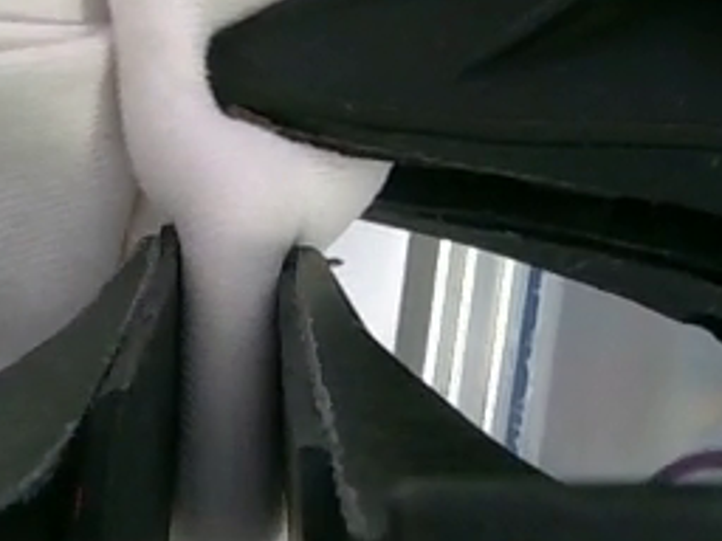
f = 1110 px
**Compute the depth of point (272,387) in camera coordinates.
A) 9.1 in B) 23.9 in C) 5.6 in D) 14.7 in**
C) 5.6 in

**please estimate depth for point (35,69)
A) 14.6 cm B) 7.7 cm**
A) 14.6 cm

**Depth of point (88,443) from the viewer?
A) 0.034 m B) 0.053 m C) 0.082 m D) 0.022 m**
C) 0.082 m

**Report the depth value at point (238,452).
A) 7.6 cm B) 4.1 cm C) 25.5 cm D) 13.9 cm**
D) 13.9 cm

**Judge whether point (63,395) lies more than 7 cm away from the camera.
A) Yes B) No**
A) Yes

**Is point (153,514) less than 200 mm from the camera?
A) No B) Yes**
B) Yes

